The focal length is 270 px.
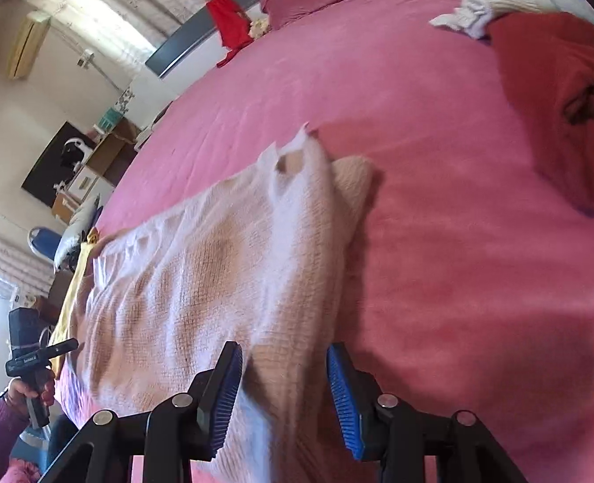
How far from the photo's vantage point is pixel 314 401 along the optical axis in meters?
0.091

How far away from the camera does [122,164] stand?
192.4cm

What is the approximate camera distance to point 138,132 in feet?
6.385

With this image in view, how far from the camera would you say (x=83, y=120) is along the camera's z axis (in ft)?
5.891

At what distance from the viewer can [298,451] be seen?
0.079m

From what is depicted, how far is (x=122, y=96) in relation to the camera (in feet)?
5.372

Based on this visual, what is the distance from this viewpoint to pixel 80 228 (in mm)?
1166

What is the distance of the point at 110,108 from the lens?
1728 mm
